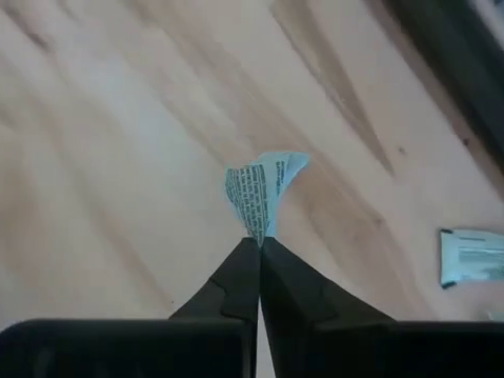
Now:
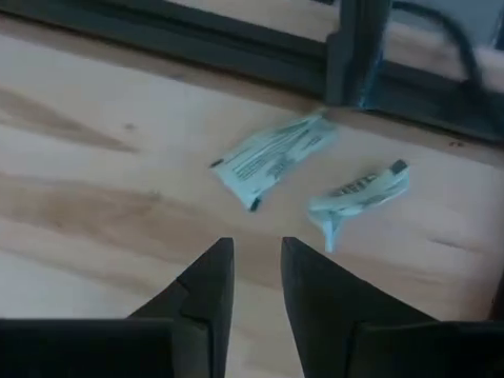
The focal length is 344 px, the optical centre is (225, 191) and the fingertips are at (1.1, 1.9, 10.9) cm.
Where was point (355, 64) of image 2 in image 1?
out of view
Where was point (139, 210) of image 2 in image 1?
[359, 220]
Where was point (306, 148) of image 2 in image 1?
out of view
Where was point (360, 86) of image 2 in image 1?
out of view
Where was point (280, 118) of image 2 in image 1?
out of view
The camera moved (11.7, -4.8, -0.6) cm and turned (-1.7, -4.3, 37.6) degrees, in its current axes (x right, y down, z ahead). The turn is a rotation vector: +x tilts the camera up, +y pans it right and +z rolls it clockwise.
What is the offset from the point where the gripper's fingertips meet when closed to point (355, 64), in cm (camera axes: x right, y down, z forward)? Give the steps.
Same point in image 1: out of view, so can't triangulate
Estimated depth ≈ 13.7 cm
Right of the camera = (x − centre x) × depth / focal length = (355 − 225) × 13.7 / 344 = 5.2 cm
Down from the camera = (y − centre y) × depth / focal length = (64 − 191) × 13.7 / 344 = -5.1 cm
From the fingertips = (right, down, depth) − fingertips = (5.2, -5.1, 13.7) − (1.1, 1.9, 10.9) = (4.1, -7.0, 2.8) cm
Between the fingers? no
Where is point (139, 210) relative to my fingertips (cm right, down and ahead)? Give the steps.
Same point in image 1: (359, 220)
Lens distortion: small
Corrected for the turn = (359, 220) rotated by (1.7, 4.3, -37.6) degrees = (374, 112)
Shift in x = 374 − 139 = 235 px
Pixels from centre = 374 − 225 = 149 px
Depth = (focal length × move right − pixels from centre × move ahead) / shift = (344 × 11.7 − 149 × (-0.6)) / 235 = (4024.8 − (-89.4)) / 235 = 4114.2 / 235 = 17.5 cm
Right of the camera = (x − centre x) × depth / focal length = (139 − 225) × 17.5 / 344 = -4.4 cm
Down from the camera = (y − centre y) × depth / focal length = (210 − 191) × 17.5 / 344 = 1.0 cm
From the fingertips = (right, down, depth) − fingertips = (-4.4, 1.0, 17.5) − (1.1, 1.9, 10.9) = (-5.5, -0.9, 6.6) cm
Between the fingers? no
